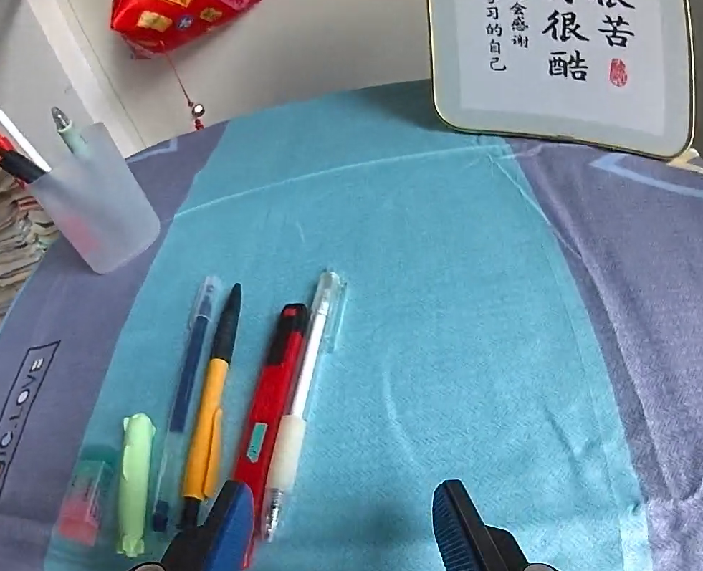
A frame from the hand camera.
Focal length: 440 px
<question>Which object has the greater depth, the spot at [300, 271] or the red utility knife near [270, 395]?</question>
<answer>The farther one is the spot at [300, 271].</answer>
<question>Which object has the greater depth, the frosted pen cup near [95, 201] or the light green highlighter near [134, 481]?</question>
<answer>The farther one is the frosted pen cup.</answer>
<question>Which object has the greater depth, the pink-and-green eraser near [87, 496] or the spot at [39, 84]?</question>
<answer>The farther one is the spot at [39, 84].</answer>
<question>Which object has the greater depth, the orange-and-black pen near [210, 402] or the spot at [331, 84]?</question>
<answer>The farther one is the spot at [331, 84].</answer>
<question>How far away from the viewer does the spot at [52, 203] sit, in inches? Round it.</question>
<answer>It's roughly 10 in from the lens.</answer>
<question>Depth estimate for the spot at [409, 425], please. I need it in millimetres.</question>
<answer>The depth is 159 mm.</answer>
